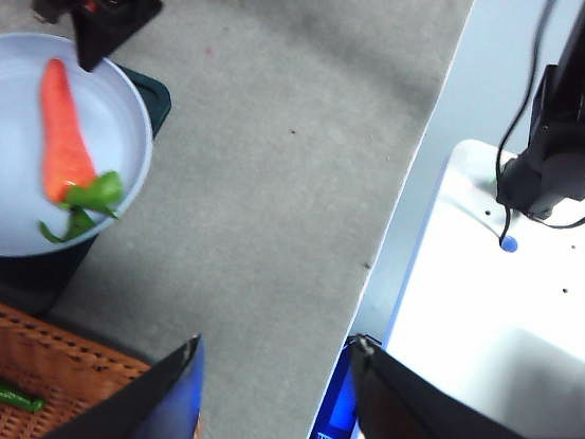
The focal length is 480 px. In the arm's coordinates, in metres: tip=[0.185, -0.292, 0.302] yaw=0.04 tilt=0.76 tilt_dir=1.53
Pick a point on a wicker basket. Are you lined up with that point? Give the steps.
Wicker basket: pixel (74, 372)
Spot straight below the gripper: (255, 421)
Error right in the picture ≈ -0.137 m
Error up in the picture ≈ 0.032 m
Picture right, in the arm's axes = (cos(yaw), sin(yaw)) = (cos(0.04), sin(0.04)) = (0.999, 0.040)
Picture up, in the arm's axes = (-sin(yaw), cos(yaw)) = (-0.040, 0.999)
Move = error right × picture right + error up × picture up = -0.137 × (0.999, 0.040) + 0.032 × (-0.040, 0.999) = (-0.138, 0.026) m
Target = tip + move = (0.185, -0.292) + (-0.138, 0.026) = (0.047, -0.266) m
Length of the move = √((-0.138)² + 0.026²) = 0.140 m
Lined up (within 0.02 m)? 0.140 ≥ 0.02, so no
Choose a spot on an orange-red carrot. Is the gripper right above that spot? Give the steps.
Orange-red carrot: pixel (67, 163)
Spot straight below the gripper: (255, 421)
Error right in the picture ≈ -0.173 m
Error up in the picture ≈ 0.219 m
Picture right, in the arm's axes = (cos(yaw), sin(yaw)) = (cos(0.04), sin(0.04)) = (0.999, 0.040)
Picture up, in the arm's axes = (-sin(yaw), cos(yaw)) = (-0.040, 0.999)
Move = error right × picture right + error up × picture up = -0.173 × (0.999, 0.040) + 0.219 × (-0.040, 0.999) = (-0.182, 0.212) m
Target = tip + move = (0.185, -0.292) + (-0.182, 0.212) = (0.003, -0.080) m
Length of the move = √((-0.182)² + 0.212²) = 0.279 m
Lined up (within 0.02 m)? 0.279 ≥ 0.02, so no
